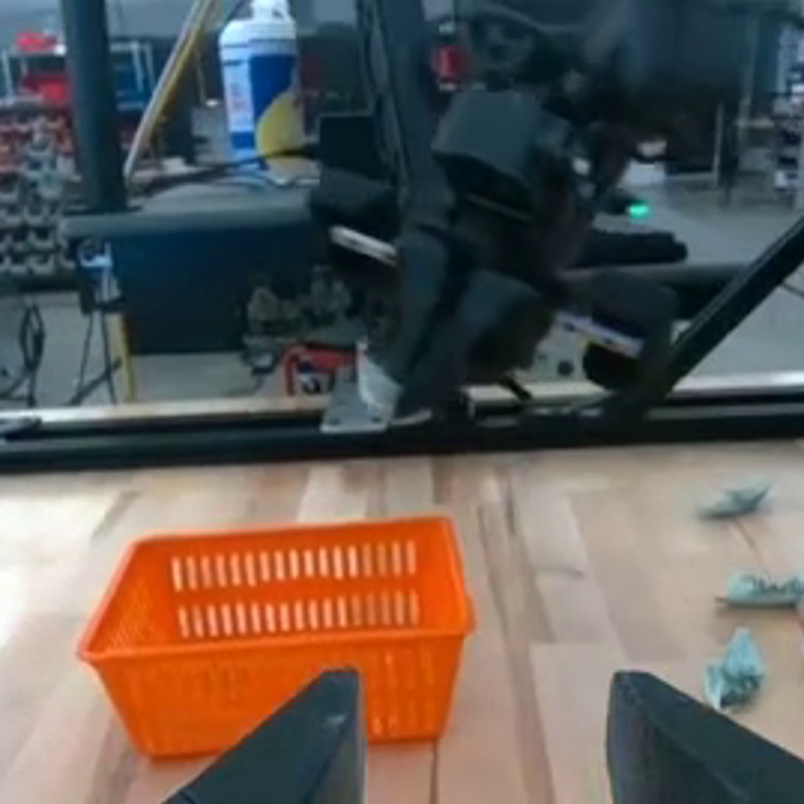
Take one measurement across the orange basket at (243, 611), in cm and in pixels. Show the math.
Physical size ≈ 15.0 cm
Opposite edges: (79, 651), (469, 625)
Apparent size = √((469 - 79)² + (651 - 625)²) = 391 px
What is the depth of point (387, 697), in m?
0.38
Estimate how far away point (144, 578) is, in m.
0.45
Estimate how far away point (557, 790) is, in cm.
36.3
